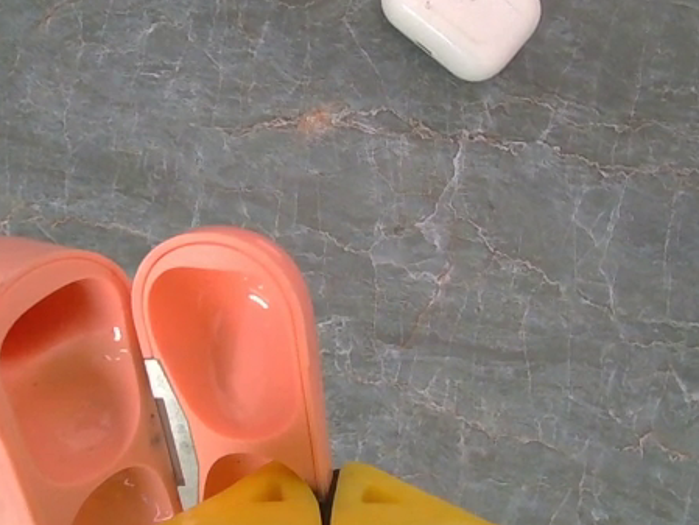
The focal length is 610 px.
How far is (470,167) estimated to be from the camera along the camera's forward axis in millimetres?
258

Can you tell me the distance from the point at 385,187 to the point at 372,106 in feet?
0.113

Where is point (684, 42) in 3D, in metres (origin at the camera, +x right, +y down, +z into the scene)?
(0.140, -0.092, 0.257)

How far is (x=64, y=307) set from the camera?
78 millimetres

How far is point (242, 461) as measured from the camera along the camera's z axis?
83 millimetres

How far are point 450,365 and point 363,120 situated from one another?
0.110m

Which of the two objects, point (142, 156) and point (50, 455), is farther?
point (142, 156)

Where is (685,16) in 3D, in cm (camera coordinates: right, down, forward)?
(14.0, -10.3, 25.7)

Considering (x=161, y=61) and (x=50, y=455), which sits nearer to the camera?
(x=50, y=455)

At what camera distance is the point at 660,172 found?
25.8cm

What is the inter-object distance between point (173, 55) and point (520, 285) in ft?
0.580

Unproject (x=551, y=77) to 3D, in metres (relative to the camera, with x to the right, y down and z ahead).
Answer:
(0.085, -0.078, 0.257)

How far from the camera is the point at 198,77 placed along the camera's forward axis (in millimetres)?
257

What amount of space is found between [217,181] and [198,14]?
0.234 ft

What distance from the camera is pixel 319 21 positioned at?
256mm

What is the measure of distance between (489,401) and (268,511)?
200 mm

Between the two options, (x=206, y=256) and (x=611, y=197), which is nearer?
(x=206, y=256)

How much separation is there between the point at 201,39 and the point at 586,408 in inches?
8.90

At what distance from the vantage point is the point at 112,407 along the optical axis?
0.272 ft

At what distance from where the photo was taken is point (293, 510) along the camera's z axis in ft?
0.244

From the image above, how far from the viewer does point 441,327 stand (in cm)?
25.9
